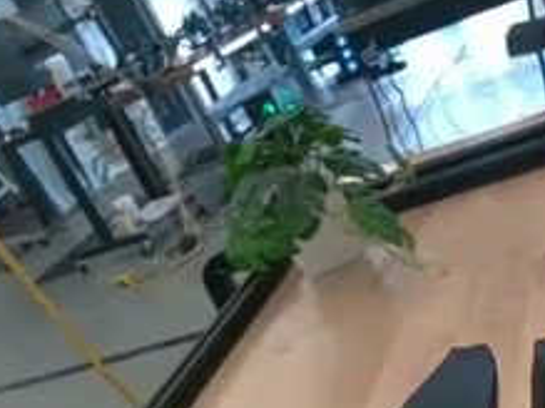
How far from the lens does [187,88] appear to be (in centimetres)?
409.8

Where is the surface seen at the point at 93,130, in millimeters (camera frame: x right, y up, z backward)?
(-824, 346, -4064)

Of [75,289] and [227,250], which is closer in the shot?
[227,250]

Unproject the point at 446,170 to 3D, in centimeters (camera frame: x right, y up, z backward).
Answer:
(16.5, 3.2, -75.2)

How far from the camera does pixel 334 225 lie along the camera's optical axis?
661 millimetres

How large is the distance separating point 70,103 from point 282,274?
3415 millimetres

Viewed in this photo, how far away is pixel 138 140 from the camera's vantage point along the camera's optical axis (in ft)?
13.17

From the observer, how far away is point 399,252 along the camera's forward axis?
646mm

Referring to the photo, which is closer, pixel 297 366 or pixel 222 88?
pixel 297 366

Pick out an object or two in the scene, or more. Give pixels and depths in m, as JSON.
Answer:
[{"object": "leafy plant", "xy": [292, 182], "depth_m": 0.657}]

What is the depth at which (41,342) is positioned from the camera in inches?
143.75

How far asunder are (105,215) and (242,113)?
32.27 inches

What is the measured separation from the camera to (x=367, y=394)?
0.49 metres

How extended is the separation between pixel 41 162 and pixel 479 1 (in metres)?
3.67

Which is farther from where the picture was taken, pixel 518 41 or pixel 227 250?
pixel 227 250

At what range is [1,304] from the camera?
179.76 inches

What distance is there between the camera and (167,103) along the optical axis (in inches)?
160.87

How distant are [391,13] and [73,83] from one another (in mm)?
3230
